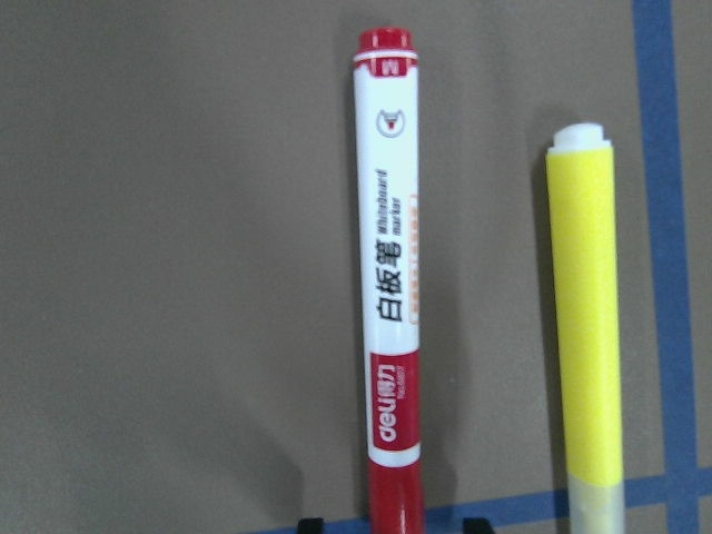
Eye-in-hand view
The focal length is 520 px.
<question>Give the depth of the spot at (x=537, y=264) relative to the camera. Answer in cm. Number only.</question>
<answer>14.6</answer>
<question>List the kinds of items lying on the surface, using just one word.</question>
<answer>Markers</answer>
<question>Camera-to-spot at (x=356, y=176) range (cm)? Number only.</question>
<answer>14.0</answer>
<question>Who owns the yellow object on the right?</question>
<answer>Can't tell from the photo.</answer>
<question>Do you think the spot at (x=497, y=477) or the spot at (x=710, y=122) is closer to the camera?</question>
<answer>spot at (x=710, y=122)</answer>
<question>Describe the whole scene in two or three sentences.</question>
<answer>A red and white whiteboard marker and a yellow pen-like marker with a white end lie side by side on a grey-brown surface. Blue stripes run along the right side and bottom of the view. Two small dark tips, probably the gripper's, show at the bottom edge on either side of the red and white marker.</answer>
